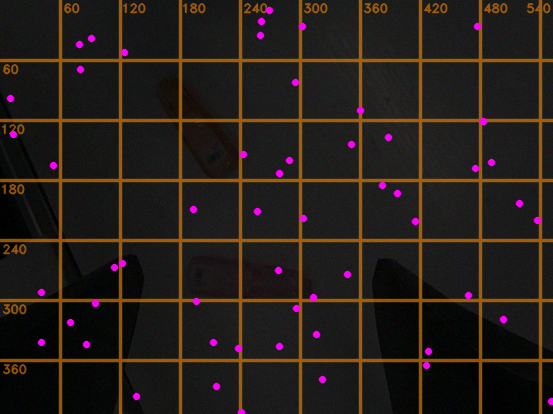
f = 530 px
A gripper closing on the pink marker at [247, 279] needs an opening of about 25 mm.
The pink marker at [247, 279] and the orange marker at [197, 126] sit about 112 mm from each other.
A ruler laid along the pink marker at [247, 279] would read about 87 mm.
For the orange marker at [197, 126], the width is 27 mm.
